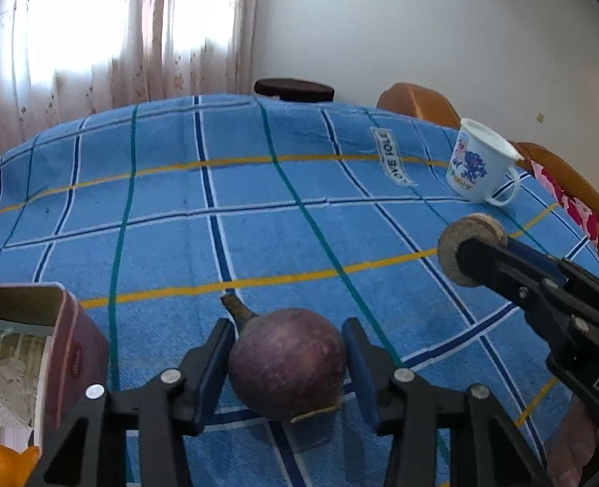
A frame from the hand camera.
By what amount is the blue checked tablecloth at (x=252, y=229) deeper than the open pink tin at (x=73, y=352)? [mm]
125

By what amount is point (x=131, y=277) deeper than the round purple fruit at (x=287, y=369)? [mm]
71

By what amount is point (x=282, y=53) deeper than point (x=389, y=170)? [mm]
1611

By what amount is point (x=279, y=275) deeper than point (x=413, y=380)? [mm]
103

